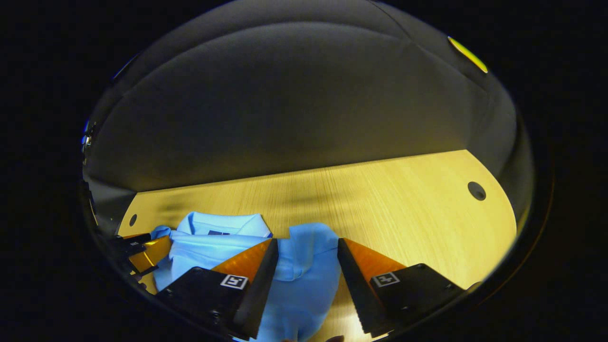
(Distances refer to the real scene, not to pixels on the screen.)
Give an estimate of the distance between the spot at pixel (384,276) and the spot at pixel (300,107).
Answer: approx. 7.9 inches
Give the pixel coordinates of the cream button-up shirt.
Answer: I don't see any cream button-up shirt in this image.
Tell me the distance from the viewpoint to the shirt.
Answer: approx. 6.1 inches
